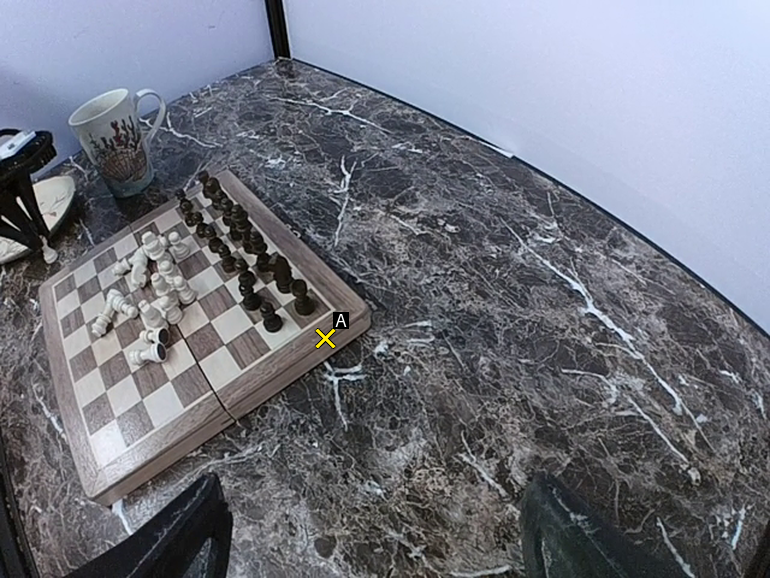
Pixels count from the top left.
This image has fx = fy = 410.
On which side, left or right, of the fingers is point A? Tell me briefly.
The answer is left.

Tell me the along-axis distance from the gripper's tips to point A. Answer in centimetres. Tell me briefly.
Still 22 centimetres.

